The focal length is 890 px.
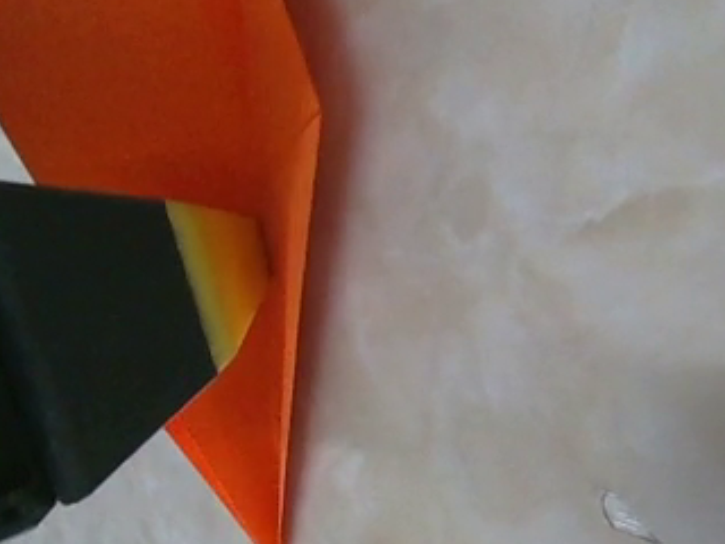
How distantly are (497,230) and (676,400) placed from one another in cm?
4.2

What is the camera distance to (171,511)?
30.6 centimetres

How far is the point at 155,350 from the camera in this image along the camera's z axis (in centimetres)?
17.5

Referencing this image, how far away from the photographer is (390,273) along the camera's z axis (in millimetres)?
173

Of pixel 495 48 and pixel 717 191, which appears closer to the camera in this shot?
pixel 717 191

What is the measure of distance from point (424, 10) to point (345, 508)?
113 millimetres

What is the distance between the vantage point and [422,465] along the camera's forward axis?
17.6 centimetres

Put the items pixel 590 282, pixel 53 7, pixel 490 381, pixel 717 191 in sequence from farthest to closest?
pixel 53 7
pixel 490 381
pixel 590 282
pixel 717 191

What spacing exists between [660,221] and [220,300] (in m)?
0.097

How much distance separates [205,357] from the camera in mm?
182

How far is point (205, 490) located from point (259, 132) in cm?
12.6

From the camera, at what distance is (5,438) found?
6.53 inches

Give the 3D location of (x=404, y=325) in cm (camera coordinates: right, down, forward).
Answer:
(0.8, 1.0, 17.3)

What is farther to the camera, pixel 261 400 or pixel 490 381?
pixel 261 400

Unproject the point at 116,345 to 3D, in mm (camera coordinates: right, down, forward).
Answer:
(-44, 14, 171)

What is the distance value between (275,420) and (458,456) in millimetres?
63

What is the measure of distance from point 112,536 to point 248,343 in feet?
0.646

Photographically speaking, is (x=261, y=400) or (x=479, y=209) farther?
(x=261, y=400)

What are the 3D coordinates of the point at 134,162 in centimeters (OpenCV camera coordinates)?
(-5.0, -2.4, 20.9)

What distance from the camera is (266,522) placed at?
0.232 m

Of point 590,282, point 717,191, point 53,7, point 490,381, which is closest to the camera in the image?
point 717,191

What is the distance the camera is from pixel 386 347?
179 mm

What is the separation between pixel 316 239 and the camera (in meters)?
0.195
